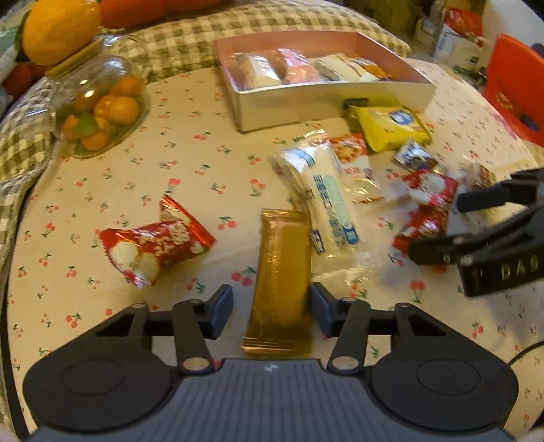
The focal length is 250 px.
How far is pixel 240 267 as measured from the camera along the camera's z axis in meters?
0.174

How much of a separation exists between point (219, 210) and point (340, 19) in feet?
1.396

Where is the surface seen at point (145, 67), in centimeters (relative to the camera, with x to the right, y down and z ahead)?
(-18.7, -24.5, 28.9)

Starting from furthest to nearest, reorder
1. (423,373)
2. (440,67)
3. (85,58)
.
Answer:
(440,67) > (85,58) > (423,373)

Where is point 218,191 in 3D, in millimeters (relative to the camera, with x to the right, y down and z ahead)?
(-43, -33, 207)

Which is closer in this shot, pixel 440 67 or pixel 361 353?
pixel 361 353

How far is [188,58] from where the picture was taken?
0.308 metres

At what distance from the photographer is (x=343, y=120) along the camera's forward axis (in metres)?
0.247

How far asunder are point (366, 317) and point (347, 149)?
6.56 inches

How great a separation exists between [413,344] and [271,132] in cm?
22.6

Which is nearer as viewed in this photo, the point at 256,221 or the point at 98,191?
the point at 256,221

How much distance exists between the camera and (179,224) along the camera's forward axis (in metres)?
0.164

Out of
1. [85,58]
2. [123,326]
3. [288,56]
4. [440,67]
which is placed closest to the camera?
[123,326]

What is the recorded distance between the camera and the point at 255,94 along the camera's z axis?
7.97 inches

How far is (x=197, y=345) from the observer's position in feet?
0.223

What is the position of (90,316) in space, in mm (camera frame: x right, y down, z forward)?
(-141, 68, 154)

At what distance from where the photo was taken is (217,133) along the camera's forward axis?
0.244 meters

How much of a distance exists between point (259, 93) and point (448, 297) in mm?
231

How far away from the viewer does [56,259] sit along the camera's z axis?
0.578 feet

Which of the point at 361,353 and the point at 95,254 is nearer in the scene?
the point at 361,353

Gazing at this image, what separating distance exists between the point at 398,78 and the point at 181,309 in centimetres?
39.0

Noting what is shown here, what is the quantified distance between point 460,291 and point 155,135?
332 mm

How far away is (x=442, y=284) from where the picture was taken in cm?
15.7
